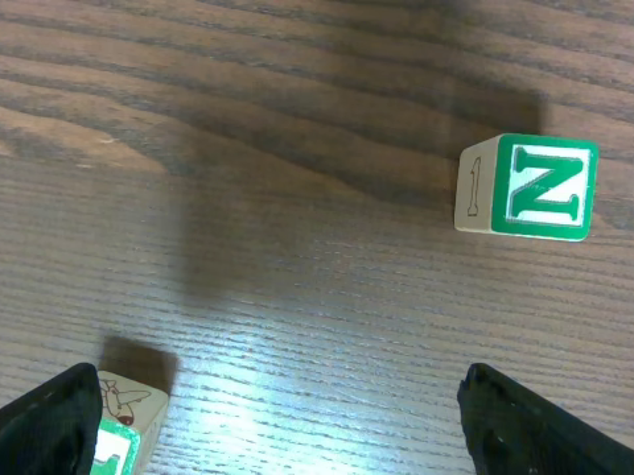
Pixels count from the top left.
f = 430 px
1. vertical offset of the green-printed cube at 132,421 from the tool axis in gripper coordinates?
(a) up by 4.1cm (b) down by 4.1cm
b
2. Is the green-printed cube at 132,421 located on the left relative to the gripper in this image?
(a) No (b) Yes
b
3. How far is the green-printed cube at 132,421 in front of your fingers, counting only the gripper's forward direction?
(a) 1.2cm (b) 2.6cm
b
